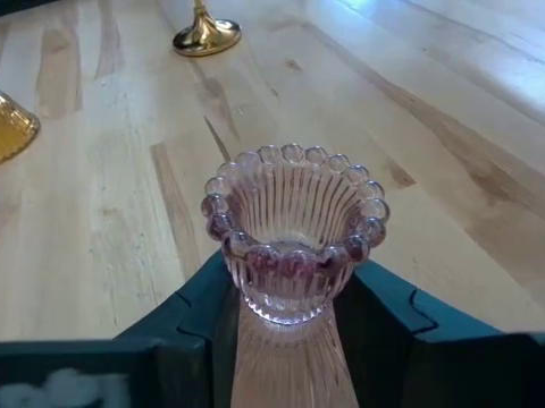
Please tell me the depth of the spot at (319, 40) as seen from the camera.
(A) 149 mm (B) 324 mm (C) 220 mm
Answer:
B
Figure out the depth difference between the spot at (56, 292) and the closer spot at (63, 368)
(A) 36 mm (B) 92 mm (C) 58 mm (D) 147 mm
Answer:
D
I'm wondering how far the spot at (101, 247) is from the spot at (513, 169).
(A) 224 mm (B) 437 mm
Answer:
A
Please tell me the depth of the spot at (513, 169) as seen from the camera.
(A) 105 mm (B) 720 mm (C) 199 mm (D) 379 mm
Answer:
C
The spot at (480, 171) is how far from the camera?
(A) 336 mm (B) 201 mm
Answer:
B
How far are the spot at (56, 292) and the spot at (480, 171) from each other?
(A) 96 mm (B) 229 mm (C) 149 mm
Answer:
B
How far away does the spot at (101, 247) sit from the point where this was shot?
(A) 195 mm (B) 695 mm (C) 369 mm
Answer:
A
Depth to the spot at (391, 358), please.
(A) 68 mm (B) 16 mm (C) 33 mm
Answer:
A
